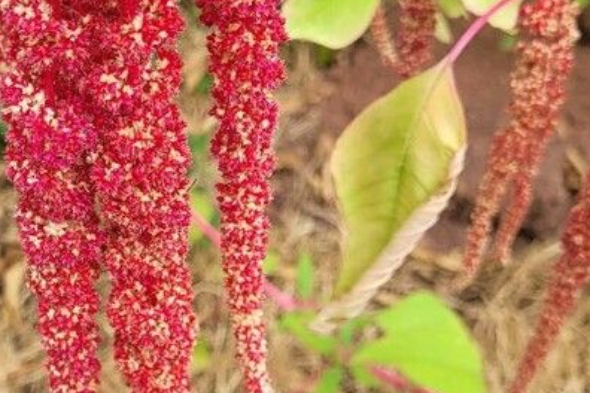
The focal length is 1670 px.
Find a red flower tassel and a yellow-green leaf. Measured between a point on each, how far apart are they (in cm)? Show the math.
Red flower tassel: at (528, 100), depth ≈ 66.9 cm
Yellow-green leaf: at (394, 179), depth ≈ 65.1 cm
Gap across the image ≈ 6.5 cm
Depth gap = 66.9 - 65.1 = 1.8 cm
Total distance = √(gap across the image² + depth gap²) = √(6.5² + 1.8²) = 6.7 cm
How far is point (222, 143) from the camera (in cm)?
55.0
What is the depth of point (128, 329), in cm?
57.7
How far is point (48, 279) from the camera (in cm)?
57.0
